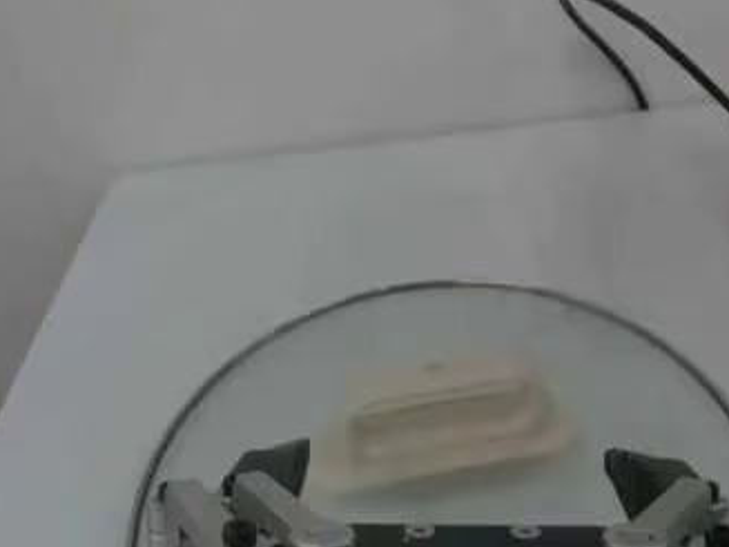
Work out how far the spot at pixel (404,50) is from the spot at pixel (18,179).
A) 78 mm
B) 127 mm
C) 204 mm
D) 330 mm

D

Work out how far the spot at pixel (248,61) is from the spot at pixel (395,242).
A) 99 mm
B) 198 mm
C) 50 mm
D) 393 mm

B

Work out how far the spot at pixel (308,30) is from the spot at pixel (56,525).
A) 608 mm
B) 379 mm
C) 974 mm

B

